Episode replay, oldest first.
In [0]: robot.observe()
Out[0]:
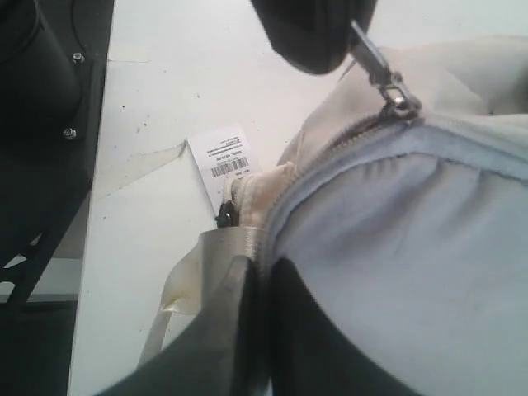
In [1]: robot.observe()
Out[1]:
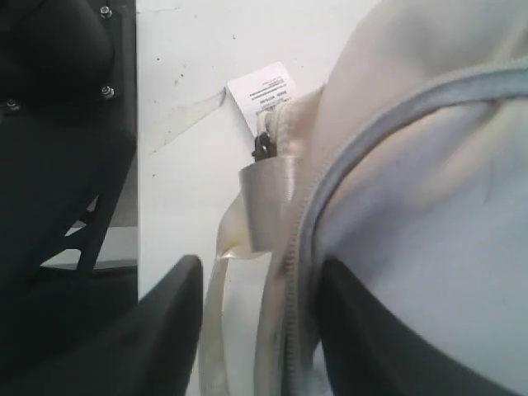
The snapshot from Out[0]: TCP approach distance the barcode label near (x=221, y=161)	21.4 centimetres
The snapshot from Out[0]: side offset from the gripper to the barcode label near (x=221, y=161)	3.1 centimetres left
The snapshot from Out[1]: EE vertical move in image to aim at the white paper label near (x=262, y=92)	Up
